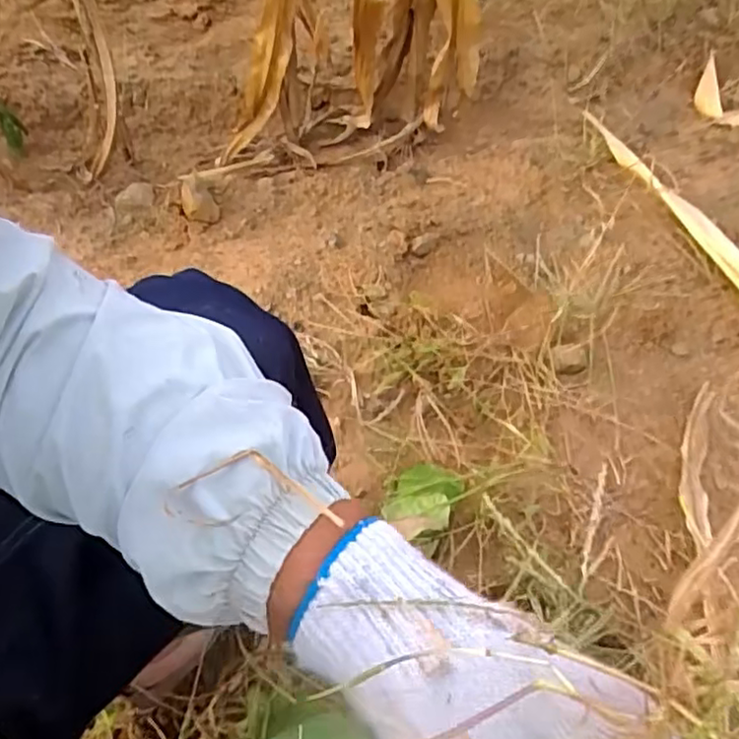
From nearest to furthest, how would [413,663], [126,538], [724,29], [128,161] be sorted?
[413,663] < [126,538] < [128,161] < [724,29]

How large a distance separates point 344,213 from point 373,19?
30.2cm

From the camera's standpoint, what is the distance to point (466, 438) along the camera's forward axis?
85.5cm

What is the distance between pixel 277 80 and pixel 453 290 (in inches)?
17.82

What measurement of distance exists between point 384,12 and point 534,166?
335 millimetres

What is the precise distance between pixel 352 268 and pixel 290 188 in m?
0.23

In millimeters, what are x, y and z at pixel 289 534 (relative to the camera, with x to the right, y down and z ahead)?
(-29, 58, 233)

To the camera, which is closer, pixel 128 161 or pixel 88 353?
pixel 88 353

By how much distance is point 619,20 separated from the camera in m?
1.32

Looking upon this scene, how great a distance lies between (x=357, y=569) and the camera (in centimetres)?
22.5

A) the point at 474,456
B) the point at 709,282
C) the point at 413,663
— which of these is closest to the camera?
the point at 413,663

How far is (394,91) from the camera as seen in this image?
1.21m

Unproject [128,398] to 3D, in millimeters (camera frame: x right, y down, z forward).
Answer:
(-97, 11, 252)

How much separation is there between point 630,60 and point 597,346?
72.3 centimetres

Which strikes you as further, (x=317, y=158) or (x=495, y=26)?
(x=495, y=26)

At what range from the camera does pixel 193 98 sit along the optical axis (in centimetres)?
121.5

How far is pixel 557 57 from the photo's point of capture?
133.7cm

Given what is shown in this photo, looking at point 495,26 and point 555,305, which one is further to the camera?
point 495,26

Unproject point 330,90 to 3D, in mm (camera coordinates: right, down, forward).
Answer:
(-77, -542, 1218)

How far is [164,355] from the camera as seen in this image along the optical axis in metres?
0.27

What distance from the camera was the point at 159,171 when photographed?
1.16 metres

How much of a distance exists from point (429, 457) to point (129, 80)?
1041 millimetres

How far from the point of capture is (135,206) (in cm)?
101.1
